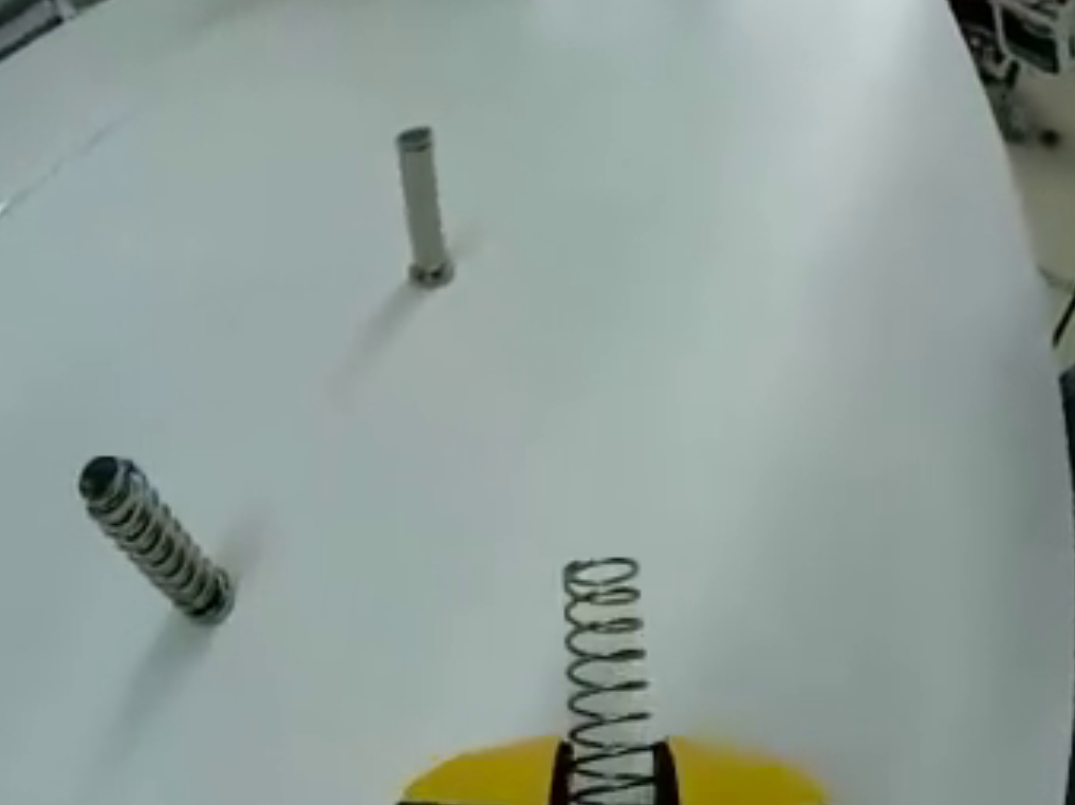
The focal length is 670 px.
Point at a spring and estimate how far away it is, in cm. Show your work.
Position in the image: (607, 667)
Edges: (568, 688), (647, 686)
Apparent size = √((647 − 568)² + (688 − 686)²) = 79 px
True size ≈ 1.9 cm
Depth = focal length × true size ÷ apparent size = 670 × 1.9 ÷ 79 = 16.1 cm
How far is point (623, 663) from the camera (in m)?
0.15
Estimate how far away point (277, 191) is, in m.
0.27
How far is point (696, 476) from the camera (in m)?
0.19
